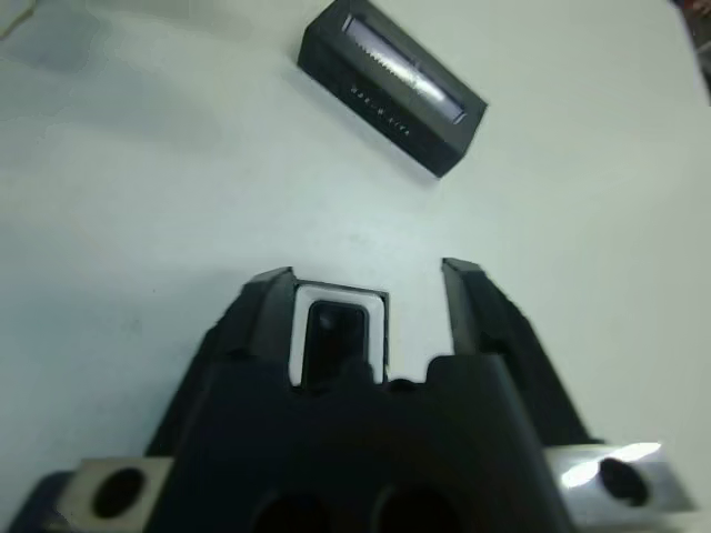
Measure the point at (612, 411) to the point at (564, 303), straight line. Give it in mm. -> 84 millimeters
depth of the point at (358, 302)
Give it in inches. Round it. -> 6 inches
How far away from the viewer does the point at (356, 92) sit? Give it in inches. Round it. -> 7 inches
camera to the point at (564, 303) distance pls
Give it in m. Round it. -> 0.24 meters
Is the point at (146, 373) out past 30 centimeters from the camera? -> No
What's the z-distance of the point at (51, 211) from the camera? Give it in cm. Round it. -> 13 centimeters
